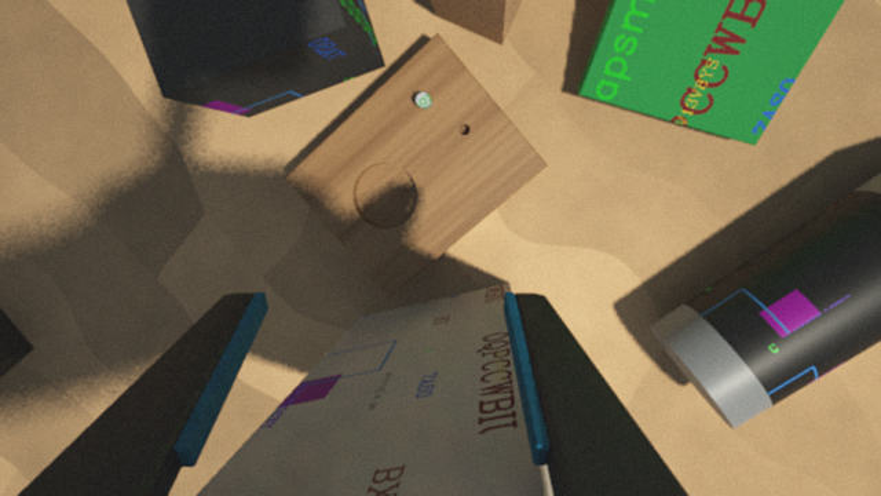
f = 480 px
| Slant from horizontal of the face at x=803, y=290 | 39 degrees |
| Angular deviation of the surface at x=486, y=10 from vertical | 0 degrees |
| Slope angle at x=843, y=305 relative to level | 13 degrees |
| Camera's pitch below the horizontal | 79 degrees |
